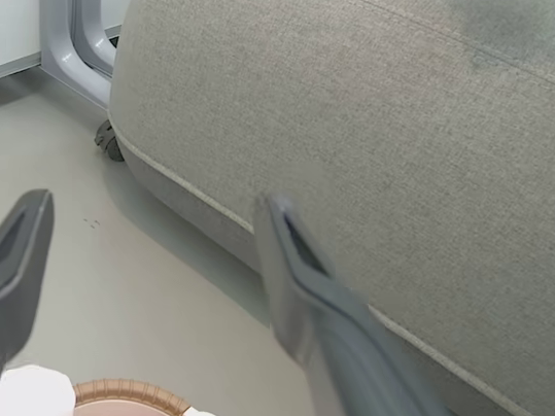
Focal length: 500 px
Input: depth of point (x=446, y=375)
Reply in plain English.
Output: That's 0.459 metres.
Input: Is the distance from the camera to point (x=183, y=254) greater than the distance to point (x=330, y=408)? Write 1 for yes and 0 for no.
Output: 1
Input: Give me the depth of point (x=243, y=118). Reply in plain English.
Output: 0.443 metres, roughly.
